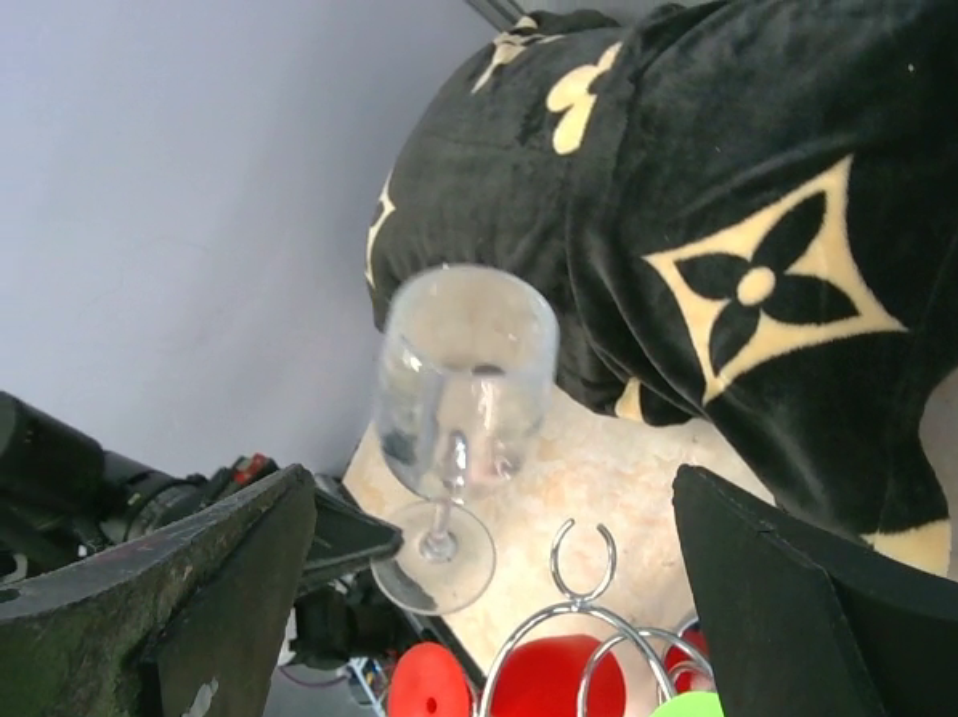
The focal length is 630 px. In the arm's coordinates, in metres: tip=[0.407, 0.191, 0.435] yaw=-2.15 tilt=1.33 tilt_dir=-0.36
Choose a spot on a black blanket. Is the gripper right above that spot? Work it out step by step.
Black blanket: at (761, 199)
Where the gripper would land: (784, 552)
Error right in the picture ≈ 0.013 m (measured parallel to the ground, though from here the point appears left of the landing spot)
Error up in the picture ≈ 0.199 m
Picture right, in the arm's axes = (cos(yaw), sin(yaw)) = (cos(-2.15), sin(-2.15)) = (-0.547, -0.837)
Picture up, in the arm's axes = (-sin(yaw), cos(yaw)) = (0.837, -0.547)
Move = error right * picture right + error up * picture up = 0.013 * (-0.547, -0.837) + 0.199 * (0.837, -0.547) = (0.159, -0.120) m
Goal = tip + move = (0.407, 0.191) + (0.159, -0.120) = (0.566, 0.071) m
Length of the move = sqrt(0.159^2 + (-0.120)^2) = 0.199 m
Lined up (within 0.02 m)? 0.199 >= 0.02, so no
